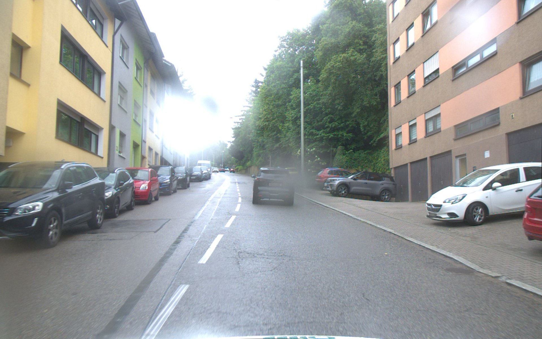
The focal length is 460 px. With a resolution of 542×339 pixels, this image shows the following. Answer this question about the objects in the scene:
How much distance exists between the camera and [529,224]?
879 centimetres

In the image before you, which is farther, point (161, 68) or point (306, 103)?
point (306, 103)

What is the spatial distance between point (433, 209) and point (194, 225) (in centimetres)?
708

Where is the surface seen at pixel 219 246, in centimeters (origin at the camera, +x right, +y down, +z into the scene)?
(-112, 151, 907)

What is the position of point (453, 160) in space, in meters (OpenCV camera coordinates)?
(8.40, -0.28, 21.51)

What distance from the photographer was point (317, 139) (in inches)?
1549

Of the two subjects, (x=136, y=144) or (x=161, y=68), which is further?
(x=161, y=68)

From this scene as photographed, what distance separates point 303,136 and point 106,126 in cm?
1957

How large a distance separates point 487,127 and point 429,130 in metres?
5.94

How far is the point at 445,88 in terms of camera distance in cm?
2238

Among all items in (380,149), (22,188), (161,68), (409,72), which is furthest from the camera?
(380,149)

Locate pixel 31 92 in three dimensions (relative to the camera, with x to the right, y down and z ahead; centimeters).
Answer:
(-835, -242, 1558)

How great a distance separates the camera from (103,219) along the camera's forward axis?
1199 centimetres

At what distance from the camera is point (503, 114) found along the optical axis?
1758 centimetres

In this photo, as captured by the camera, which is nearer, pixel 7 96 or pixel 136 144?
pixel 7 96

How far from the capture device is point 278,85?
52954 millimetres

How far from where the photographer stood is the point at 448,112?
21.8 meters

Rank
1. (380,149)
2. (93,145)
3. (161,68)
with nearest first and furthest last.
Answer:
(93,145)
(161,68)
(380,149)

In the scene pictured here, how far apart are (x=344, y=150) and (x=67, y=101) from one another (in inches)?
968

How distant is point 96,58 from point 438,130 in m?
17.2

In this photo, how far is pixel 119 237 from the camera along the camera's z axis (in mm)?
10126

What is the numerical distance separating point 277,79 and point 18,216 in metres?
47.8

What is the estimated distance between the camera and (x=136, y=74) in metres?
31.8
